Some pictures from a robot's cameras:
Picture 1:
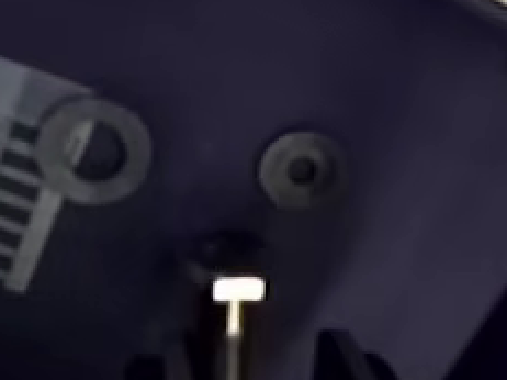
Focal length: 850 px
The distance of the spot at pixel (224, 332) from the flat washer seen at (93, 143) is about 1.9 inches.
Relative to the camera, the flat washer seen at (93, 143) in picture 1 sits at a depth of 6.6 inches.
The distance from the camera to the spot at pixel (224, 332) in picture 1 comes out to 6.9 inches.
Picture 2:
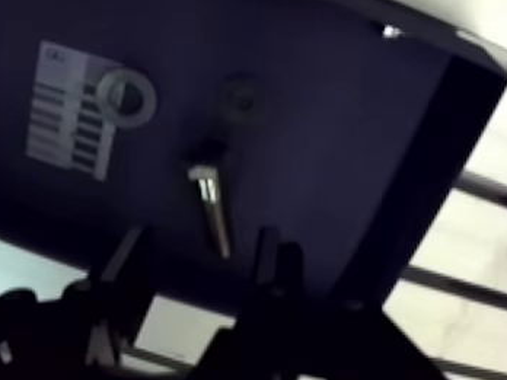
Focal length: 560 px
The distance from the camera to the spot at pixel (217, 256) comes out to 9.0 inches.
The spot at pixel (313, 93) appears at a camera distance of 7.5 inches.
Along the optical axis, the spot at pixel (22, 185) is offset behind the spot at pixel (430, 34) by 2.6 inches.
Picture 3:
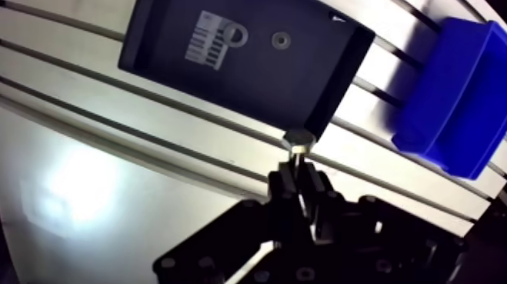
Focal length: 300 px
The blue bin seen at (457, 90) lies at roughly 8.8 inches from the camera.
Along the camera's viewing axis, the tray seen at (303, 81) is 11.3 inches out.
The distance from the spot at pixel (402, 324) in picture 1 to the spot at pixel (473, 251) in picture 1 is 1.0 inches.
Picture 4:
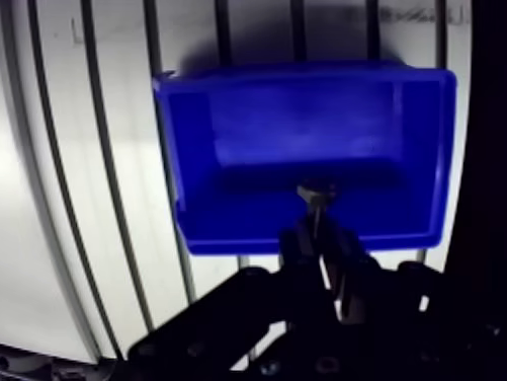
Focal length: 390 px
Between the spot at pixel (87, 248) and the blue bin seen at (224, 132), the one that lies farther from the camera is the spot at pixel (87, 248).
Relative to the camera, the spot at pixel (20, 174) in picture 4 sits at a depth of 11.5 inches.
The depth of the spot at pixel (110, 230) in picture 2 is 9.1 inches.
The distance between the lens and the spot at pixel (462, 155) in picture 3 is 11.5 inches.
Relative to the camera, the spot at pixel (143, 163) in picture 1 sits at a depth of 6.7 inches.
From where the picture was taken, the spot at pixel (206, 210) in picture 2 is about 8.1 inches away.
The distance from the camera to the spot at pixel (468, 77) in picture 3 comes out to 8.3 inches.
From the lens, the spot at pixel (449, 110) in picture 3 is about 9.1 inches away.
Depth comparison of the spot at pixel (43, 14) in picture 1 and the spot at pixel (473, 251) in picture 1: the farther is the spot at pixel (473, 251) in picture 1.
